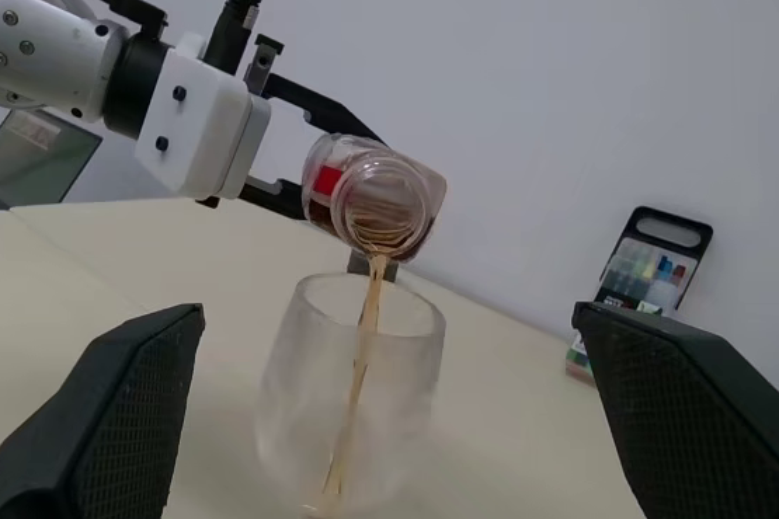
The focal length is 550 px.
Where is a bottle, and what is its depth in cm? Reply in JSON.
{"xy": [371, 195], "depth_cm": 20.8}
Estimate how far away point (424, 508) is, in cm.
33.8
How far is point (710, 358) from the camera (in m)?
0.072
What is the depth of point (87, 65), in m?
0.222
